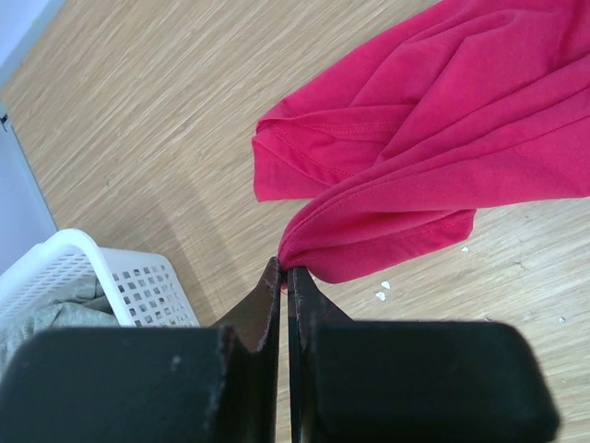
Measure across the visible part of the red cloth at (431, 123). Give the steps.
Actual size ≈ 15.2 cm
Endpoints: (397, 26), (470, 231)
Size in the image = √((470 − 397)² + (231 − 26)²) = 218 px
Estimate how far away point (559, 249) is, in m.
0.242
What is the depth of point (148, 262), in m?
0.340
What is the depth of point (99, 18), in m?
0.386
